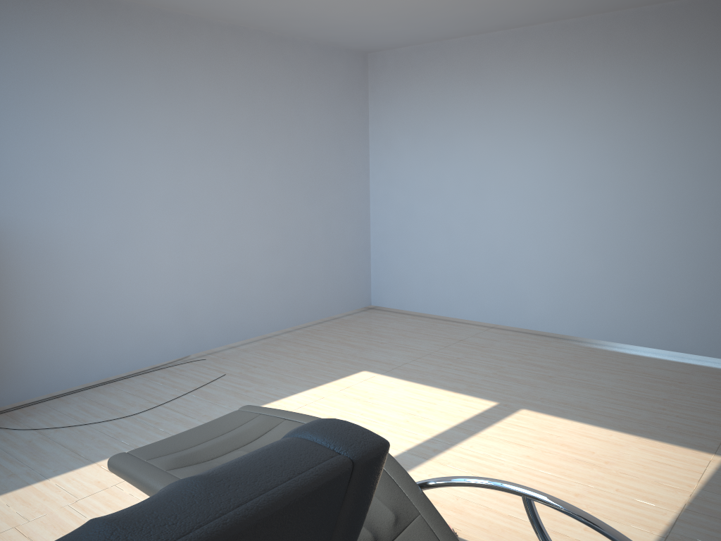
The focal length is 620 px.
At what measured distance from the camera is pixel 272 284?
20.4 feet

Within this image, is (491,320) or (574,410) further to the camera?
(491,320)

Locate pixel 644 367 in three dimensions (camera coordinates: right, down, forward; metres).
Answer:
(2.32, 0.79, 5.10)

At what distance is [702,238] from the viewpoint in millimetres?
5138

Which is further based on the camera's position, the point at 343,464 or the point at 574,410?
the point at 574,410

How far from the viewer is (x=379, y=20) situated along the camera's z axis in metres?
5.51

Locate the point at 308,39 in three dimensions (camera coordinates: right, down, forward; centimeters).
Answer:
(-52, -231, 624)

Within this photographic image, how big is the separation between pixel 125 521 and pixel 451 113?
623cm

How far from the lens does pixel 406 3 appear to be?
498cm

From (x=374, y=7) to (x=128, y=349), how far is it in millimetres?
3415

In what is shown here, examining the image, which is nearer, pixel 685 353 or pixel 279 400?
pixel 279 400

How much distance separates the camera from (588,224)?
571 cm

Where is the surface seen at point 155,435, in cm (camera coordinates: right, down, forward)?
(-129, 103, 391)

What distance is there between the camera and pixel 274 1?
16.0 ft

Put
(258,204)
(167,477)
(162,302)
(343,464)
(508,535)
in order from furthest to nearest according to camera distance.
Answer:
(258,204) > (162,302) > (508,535) > (167,477) > (343,464)

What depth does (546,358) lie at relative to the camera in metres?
5.40

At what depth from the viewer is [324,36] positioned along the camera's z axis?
615 cm

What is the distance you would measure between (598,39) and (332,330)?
3.68 metres

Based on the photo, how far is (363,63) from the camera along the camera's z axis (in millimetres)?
6995

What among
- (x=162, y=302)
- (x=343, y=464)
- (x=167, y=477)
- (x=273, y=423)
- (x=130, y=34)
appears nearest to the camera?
(x=343, y=464)

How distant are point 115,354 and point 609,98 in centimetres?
469

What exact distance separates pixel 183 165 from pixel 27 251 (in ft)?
4.77

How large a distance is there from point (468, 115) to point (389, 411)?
11.2ft
